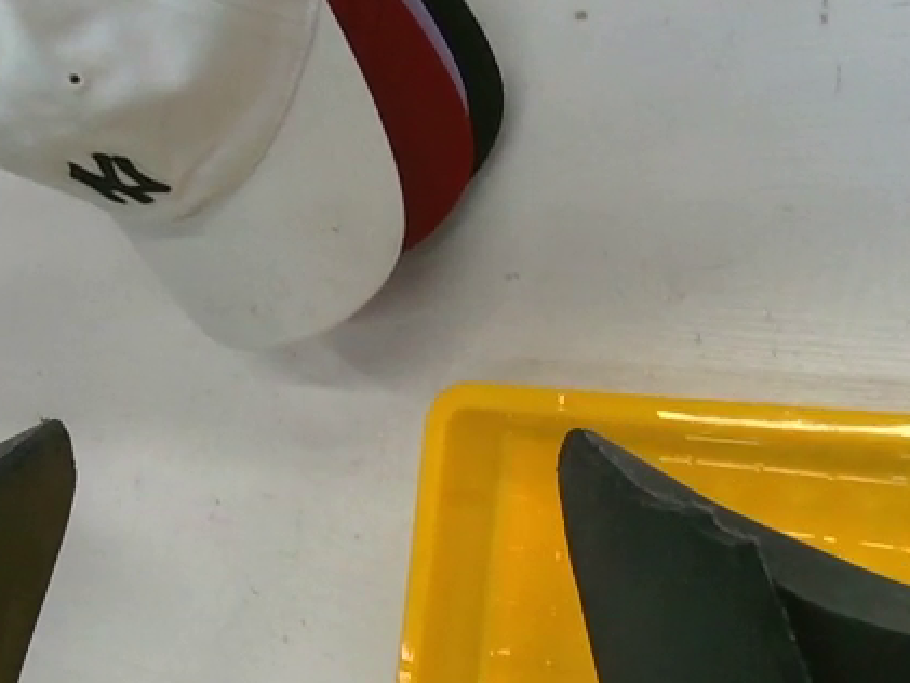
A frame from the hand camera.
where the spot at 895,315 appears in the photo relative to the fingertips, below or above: above
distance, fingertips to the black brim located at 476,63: 12.1in
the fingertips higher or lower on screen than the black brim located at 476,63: lower
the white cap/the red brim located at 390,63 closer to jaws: the white cap
